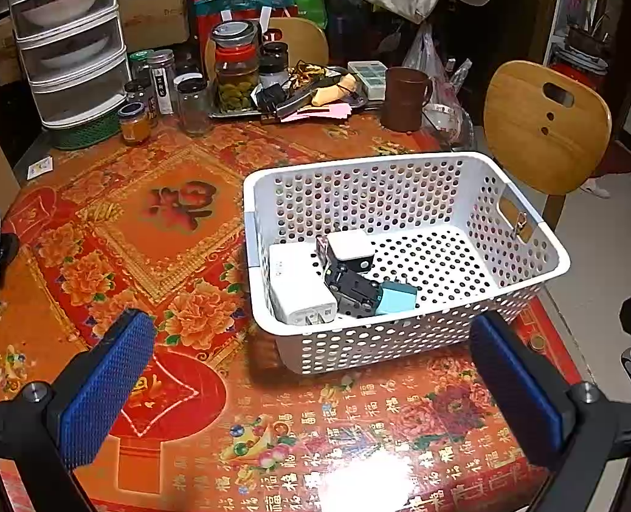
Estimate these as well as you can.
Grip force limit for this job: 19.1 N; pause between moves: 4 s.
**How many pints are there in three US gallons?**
There are 24 pints in three US gallons.

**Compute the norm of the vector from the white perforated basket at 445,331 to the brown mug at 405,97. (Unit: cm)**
51.2 cm

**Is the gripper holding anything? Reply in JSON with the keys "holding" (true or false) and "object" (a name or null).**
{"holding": false, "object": null}

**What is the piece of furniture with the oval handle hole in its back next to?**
The wooden chair is next to the table.

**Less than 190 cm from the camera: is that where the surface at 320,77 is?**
Yes

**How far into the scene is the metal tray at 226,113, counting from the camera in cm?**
74.5 cm

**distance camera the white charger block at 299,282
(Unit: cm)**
39.5 cm

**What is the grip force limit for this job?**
19.1 N

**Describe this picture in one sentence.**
Two open gripper fingers reach over a table with a red and orange patterned cloth, where a white perforated basket holds a few small objects and jars and other clutter sit behind it.

